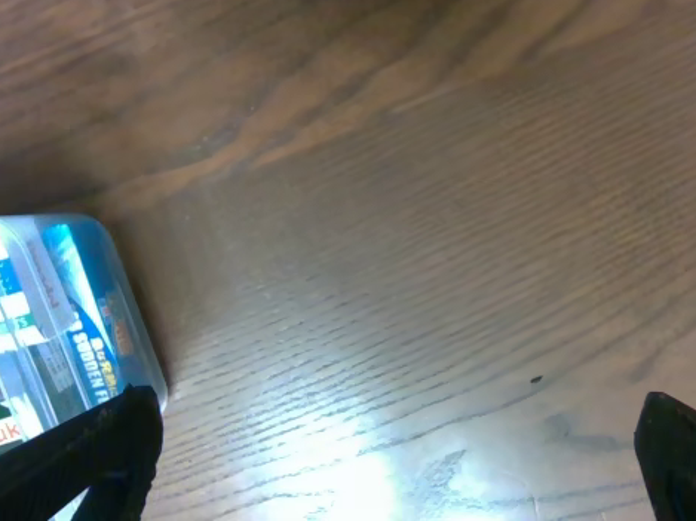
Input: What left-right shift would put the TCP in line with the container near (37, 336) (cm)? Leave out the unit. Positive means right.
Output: -14.7
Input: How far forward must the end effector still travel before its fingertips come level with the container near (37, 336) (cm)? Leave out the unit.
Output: 9.0
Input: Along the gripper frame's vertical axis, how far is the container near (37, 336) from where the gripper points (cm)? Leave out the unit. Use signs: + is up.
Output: -4.1
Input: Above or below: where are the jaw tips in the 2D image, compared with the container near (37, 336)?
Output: below
